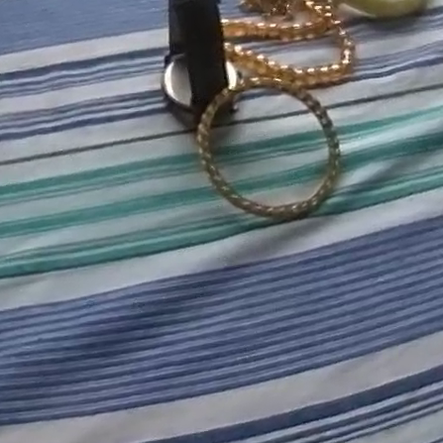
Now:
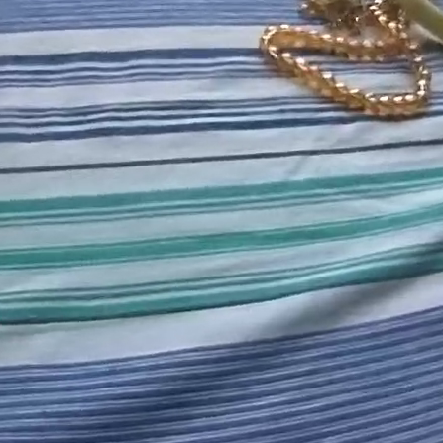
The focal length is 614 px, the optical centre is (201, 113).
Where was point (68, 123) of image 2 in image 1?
[51, 120]
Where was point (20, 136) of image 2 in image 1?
[15, 134]
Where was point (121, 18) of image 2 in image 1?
[90, 32]
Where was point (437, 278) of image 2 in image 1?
[361, 213]
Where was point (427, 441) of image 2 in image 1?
[357, 347]
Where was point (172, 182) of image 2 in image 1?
[135, 156]
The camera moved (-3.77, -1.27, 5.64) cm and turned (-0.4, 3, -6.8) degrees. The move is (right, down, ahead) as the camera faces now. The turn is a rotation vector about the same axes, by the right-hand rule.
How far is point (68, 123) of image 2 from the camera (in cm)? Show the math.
Same point in image 1: (51, 120)
Lens distortion: small
With the camera's turn undone = (51, 120) rotated by (0.4, -3, 6.8) degrees = (17, 96)
Parallax in x = 17 - 68 = -51 px
Pixels from centre = 17 - 201 = -184 px
Depth = (focal length * move right - pixels from centre * move ahead) / parallax = (614 * (-3.77) - (-184) * 5.64) / (-51) = (-2314.78 - (-1037.76)) / (-51) = -1277.02 / (-51) = 25.0 cm
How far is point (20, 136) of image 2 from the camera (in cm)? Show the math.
Same point in image 1: (15, 134)
Lens distortion: too large to triangulate
Estimated depth: about 23.8 cm
